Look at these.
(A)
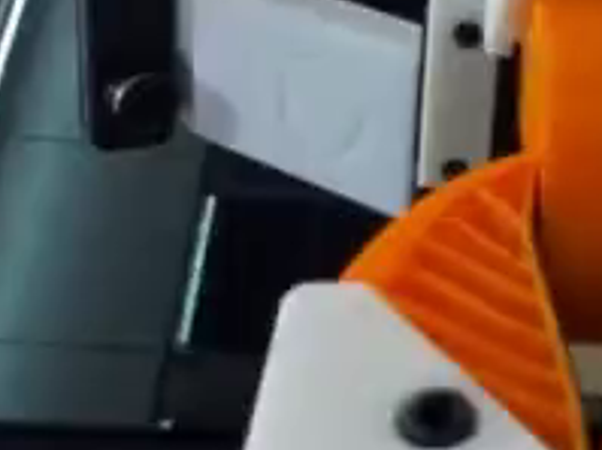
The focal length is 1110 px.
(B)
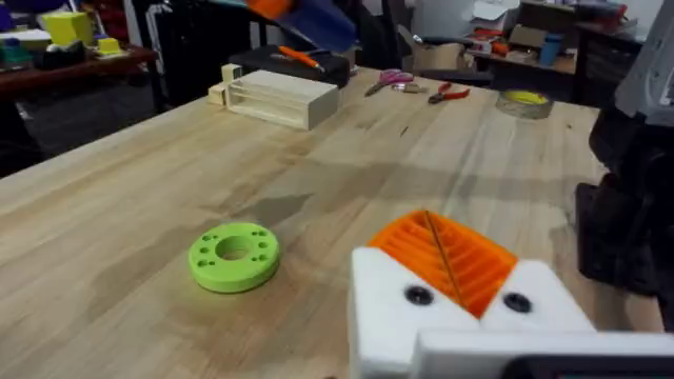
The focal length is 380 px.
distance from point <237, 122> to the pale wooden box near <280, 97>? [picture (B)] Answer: 0.09 m
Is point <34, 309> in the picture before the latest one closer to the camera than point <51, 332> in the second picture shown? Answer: No
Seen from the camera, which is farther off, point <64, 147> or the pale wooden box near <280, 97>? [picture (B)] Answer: Point <64, 147>
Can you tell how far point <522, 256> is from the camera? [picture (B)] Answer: 0.42 m
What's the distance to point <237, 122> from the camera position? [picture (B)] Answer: 0.70 m
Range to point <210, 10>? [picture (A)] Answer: 0.35 m
